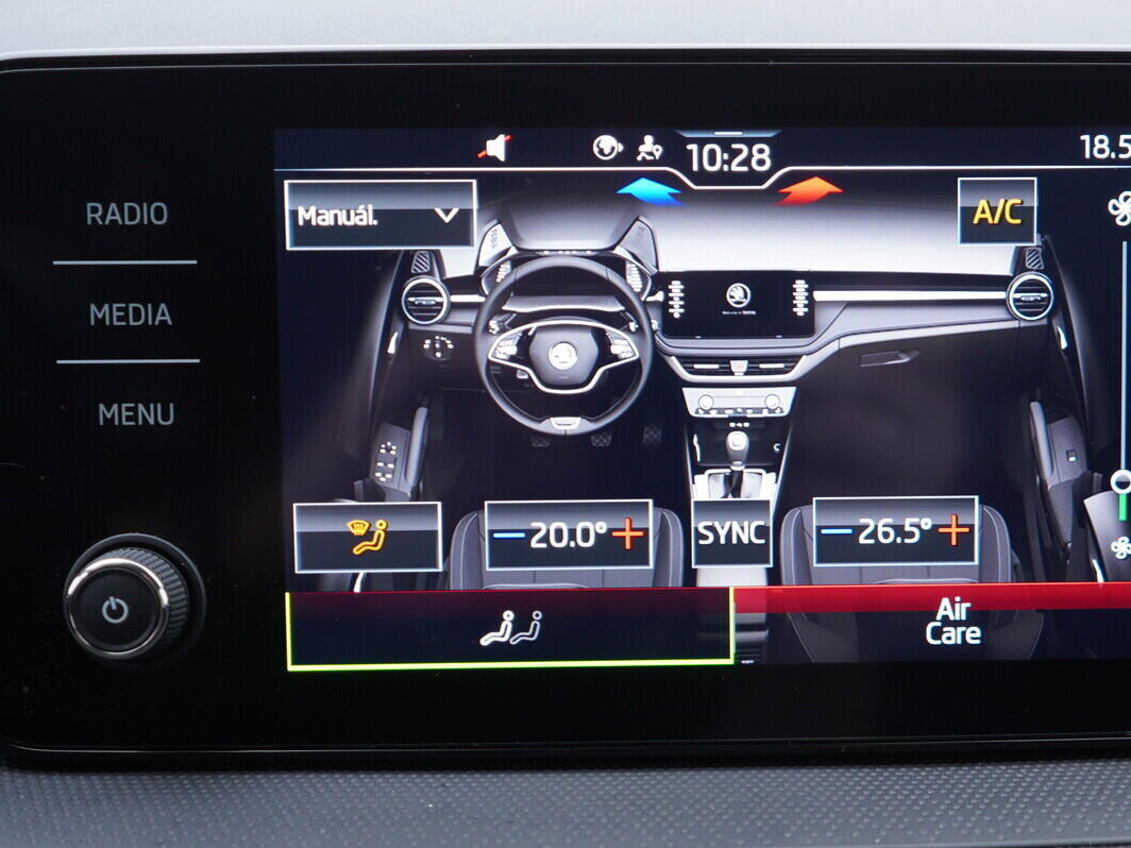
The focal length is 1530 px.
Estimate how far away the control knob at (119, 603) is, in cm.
29.2
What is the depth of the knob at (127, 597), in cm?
29.2
